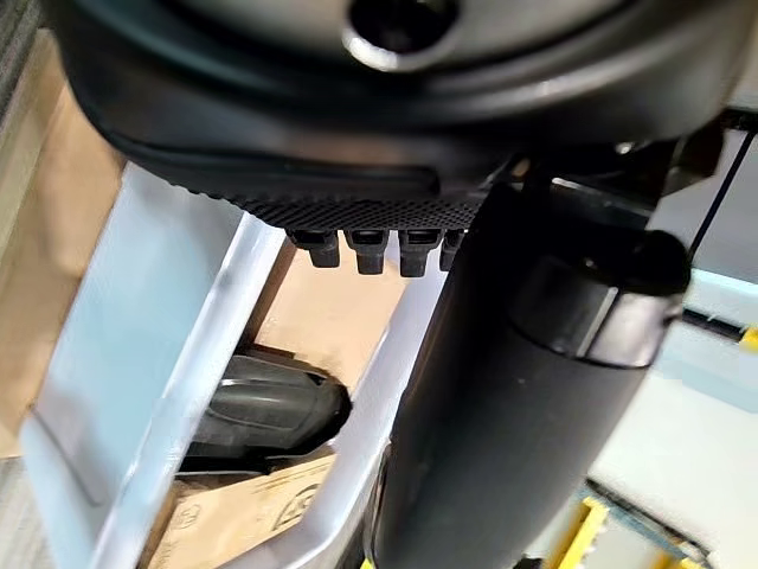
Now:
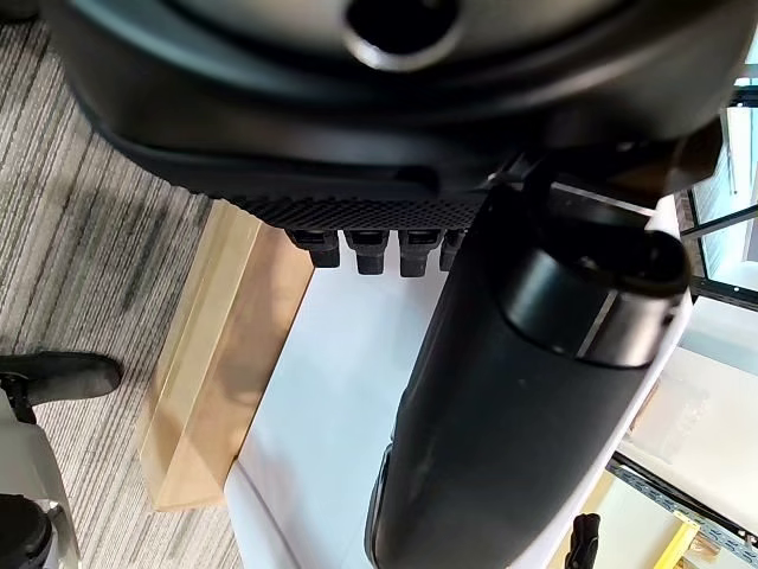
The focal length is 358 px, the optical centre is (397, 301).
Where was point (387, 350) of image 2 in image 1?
[168, 274]
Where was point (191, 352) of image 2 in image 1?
out of view
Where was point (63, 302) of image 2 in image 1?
out of view
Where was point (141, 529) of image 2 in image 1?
out of view
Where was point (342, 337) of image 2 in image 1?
[133, 269]
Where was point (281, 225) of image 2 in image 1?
on the gripper
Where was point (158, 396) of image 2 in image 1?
out of view
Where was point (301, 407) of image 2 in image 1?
[93, 341]
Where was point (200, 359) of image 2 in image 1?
out of view
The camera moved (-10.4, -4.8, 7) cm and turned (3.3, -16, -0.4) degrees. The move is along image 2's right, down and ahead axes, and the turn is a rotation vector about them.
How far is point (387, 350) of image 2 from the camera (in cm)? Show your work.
In image 1: (168, 274)
Lens distortion: small
Without the rotation = (168, 274) rotated by (-3.3, 16, 0.4) degrees = (291, 296)
Shift in x = 291 - 387 = -96 px
Pixels from centre = 291 - 397 = -106 px
Depth = (focal length * move right - pixels from centre * move ahead) / shift = (358 * (-10.4) - (-106) * 7) / (-96) = (-3723.2 - (-742)) / (-96) = -2981.2 / (-96) = 31.1 cm
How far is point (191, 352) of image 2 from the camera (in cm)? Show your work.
In image 1: out of view, so can't triangulate
Depth ~ 43.9 cm
